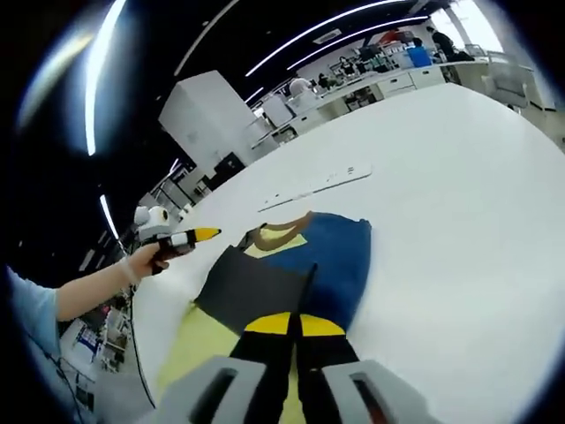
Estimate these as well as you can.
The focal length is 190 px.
| estimated depth of the spot at (250, 71) (feet) | 12 |
| Euclidean distance the spot at (173, 102) to the spot at (250, 71) (feet) | 10 |
| distant one of the spot at (437, 217), the spot at (259, 324) | spot at (437, 217) |
| Euclidean distance the spot at (259, 324) to the spot at (329, 108) (feet) | 9 |
| farthest of the spot at (429, 191) and the spot at (173, 102) | spot at (173, 102) |
| range to the spot at (202, 119) (feet) | 7 |
